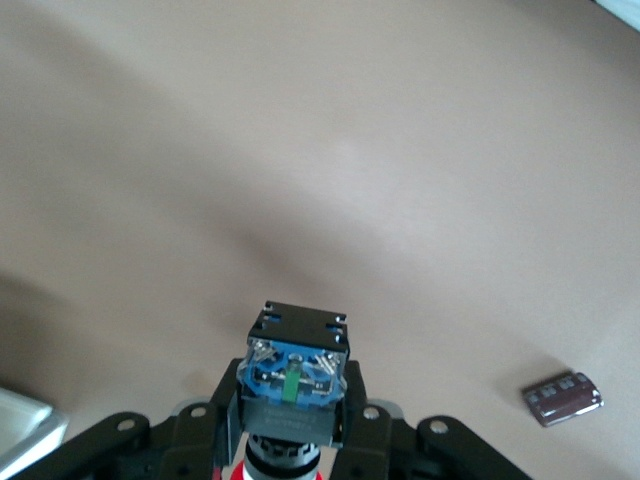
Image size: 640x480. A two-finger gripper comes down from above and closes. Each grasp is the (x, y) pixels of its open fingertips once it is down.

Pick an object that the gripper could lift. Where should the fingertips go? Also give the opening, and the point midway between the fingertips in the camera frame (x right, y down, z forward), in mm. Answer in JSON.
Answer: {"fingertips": [[527, 430], [580, 355]], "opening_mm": 81, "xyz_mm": [204, 134, 339]}

